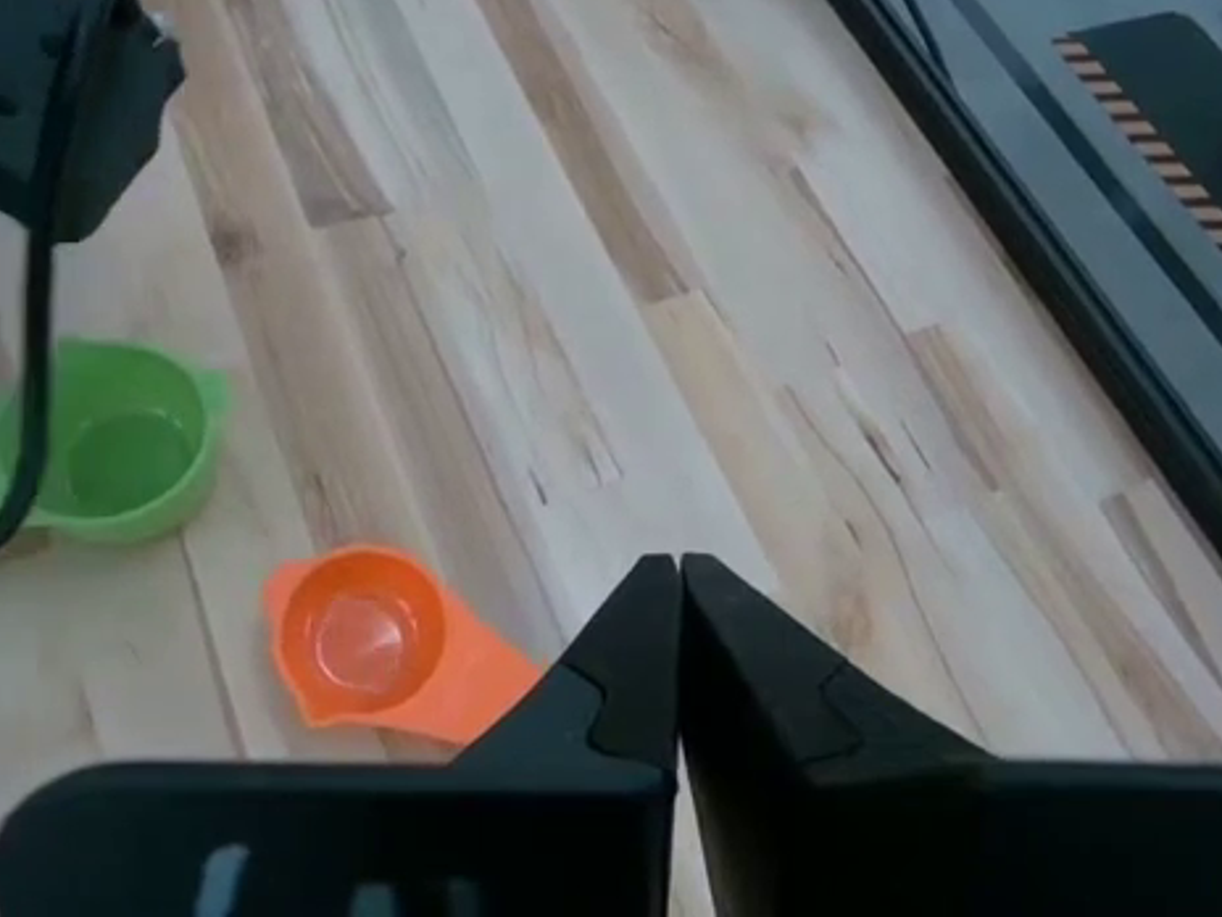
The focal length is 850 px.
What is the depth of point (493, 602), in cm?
33.9
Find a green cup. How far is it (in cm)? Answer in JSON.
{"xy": [138, 404], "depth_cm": 33.9}
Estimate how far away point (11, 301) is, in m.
0.352
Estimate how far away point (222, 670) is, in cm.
30.8
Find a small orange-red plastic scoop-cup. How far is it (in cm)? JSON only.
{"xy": [393, 662], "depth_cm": 31.2}
